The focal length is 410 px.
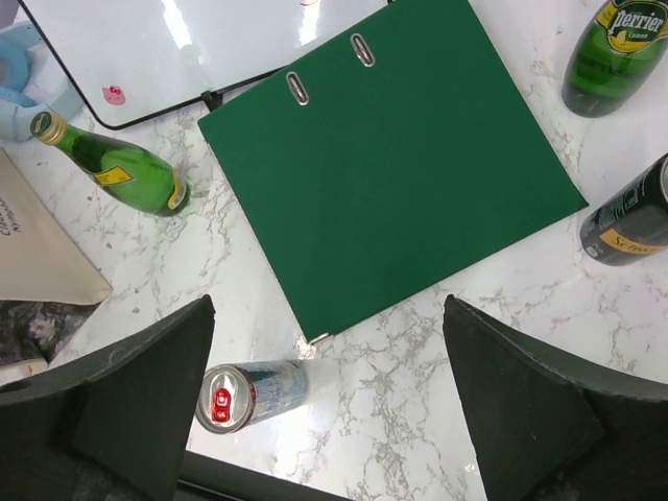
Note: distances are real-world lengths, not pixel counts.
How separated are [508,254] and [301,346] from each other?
0.776 ft

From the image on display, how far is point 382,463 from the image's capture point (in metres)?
0.40

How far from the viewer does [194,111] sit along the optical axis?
0.56 meters

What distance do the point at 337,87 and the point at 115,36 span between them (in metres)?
0.29

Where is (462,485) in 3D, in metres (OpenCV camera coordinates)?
(0.121, 0.217, 0.374)

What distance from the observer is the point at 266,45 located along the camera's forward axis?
49.1 cm

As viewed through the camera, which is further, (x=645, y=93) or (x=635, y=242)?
(x=645, y=93)

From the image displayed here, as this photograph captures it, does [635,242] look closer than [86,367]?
No

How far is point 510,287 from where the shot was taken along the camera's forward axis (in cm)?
40.1

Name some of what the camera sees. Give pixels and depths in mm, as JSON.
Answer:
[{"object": "standing can", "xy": [245, 395], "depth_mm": 309}]

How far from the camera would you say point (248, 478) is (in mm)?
430

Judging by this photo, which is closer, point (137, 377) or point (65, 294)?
point (137, 377)

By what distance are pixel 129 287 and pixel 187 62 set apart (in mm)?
295

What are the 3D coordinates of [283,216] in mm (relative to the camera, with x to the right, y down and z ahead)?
(-53, -38, 444)

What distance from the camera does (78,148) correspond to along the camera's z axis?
0.39 m

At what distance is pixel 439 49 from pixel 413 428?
15.12 inches

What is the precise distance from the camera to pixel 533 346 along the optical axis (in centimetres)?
9.7

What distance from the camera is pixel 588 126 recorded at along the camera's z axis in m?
0.42
